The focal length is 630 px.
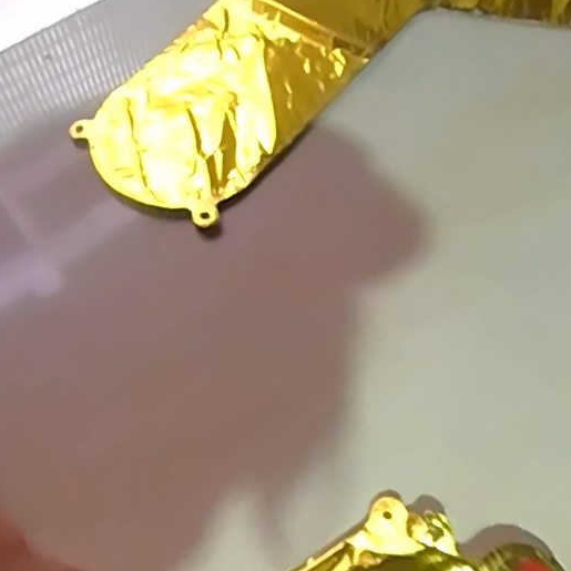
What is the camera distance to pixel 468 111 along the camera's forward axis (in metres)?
0.405

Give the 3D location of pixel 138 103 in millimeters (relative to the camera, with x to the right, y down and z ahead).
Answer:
(-98, -122, 401)

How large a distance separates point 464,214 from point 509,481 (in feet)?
0.487

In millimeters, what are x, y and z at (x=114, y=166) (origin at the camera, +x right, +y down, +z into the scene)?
(-107, -75, 379)

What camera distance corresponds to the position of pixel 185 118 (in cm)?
40.1

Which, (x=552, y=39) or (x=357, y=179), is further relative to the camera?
(x=552, y=39)

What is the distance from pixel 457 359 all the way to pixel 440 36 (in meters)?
0.228

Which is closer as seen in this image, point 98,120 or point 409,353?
point 409,353

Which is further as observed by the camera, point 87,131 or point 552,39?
point 552,39

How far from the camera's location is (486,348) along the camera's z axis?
1.155 feet

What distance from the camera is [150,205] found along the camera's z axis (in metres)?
0.370

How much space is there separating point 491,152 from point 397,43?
4.17 inches

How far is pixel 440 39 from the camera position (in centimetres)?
43.1

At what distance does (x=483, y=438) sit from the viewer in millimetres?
328

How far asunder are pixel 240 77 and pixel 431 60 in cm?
12.8

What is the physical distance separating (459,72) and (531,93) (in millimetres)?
46

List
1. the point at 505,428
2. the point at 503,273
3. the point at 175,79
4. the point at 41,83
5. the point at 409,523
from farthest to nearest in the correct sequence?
the point at 41,83 > the point at 175,79 > the point at 503,273 > the point at 505,428 > the point at 409,523

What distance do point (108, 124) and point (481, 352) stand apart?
0.264 metres

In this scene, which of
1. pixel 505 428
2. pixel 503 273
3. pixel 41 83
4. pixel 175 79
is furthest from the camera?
pixel 41 83

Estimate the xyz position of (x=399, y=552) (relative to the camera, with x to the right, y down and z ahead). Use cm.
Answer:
(4.8, 11.4, 28.9)

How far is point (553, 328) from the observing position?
35.7 centimetres

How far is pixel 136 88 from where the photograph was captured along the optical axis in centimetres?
40.9

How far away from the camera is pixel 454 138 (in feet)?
1.308
